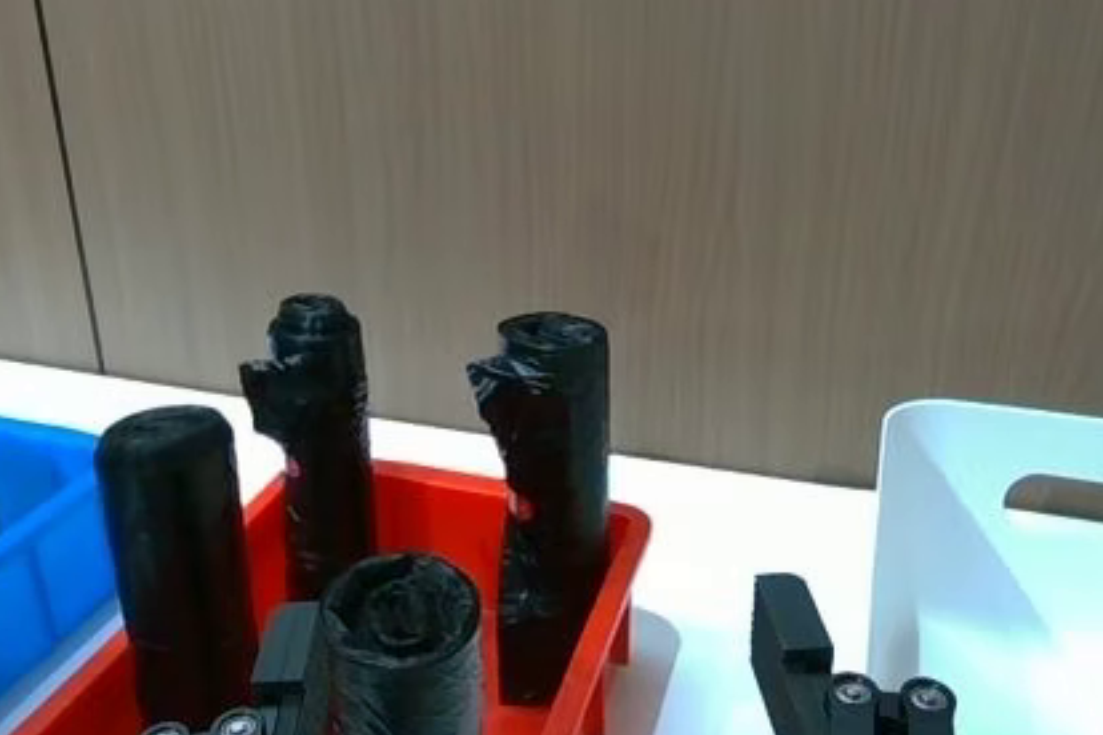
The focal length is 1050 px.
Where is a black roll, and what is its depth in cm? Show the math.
Position in the image: (166, 462)
Endpoints: (117, 576), (247, 560)
Span in the image = sqrt((247 - 117)^2 + (576 - 560)^2) = 131 px
Physical span ≈ 4.2 cm
Distance = focal length * physical span / span in the image = 1050 * 4.2 / 131 = 33.7 cm
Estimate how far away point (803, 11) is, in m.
0.53
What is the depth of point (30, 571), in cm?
46.3
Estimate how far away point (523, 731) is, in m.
0.43
